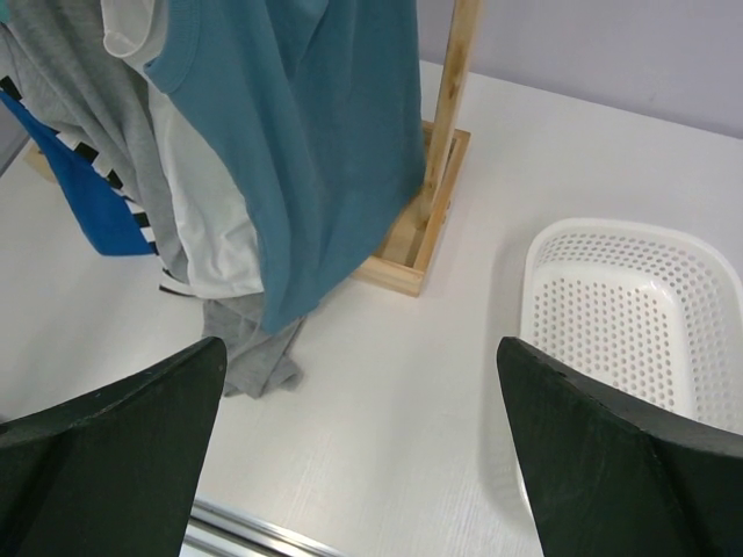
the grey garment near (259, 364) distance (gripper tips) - 416 millimeters
